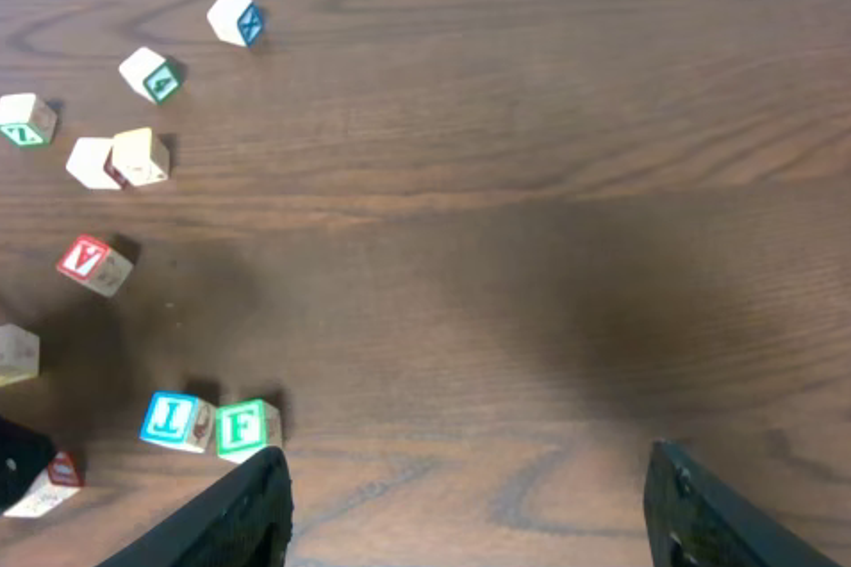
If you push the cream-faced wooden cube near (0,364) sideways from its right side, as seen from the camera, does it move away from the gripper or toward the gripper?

Away from the gripper

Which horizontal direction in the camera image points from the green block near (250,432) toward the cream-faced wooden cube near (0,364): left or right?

Left

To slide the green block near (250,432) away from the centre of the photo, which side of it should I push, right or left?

Right

